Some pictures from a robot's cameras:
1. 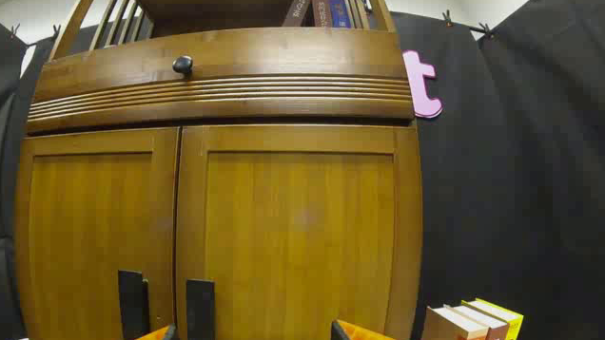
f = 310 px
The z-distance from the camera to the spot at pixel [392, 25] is 41.4 cm.
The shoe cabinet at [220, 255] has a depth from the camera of 30.9 cm.
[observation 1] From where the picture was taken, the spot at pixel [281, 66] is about 36.2 cm away.
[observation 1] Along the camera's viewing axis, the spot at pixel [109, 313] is 29.2 cm out.
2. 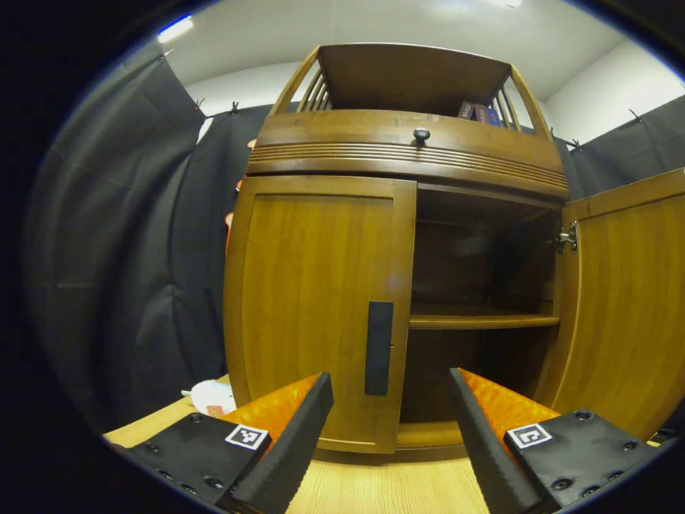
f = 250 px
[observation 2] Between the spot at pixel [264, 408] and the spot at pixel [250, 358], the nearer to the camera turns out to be the spot at pixel [264, 408].
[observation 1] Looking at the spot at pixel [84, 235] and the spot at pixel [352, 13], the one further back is the spot at pixel [352, 13].
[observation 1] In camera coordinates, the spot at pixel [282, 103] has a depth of 34.6 cm.
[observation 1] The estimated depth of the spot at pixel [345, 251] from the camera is 31.4 cm.
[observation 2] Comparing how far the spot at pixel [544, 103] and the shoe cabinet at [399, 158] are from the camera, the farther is the spot at pixel [544, 103].
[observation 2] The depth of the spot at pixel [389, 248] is 33.7 cm.
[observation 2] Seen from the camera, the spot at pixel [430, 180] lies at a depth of 34.4 cm.
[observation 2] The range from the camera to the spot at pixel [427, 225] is 68.2 cm.
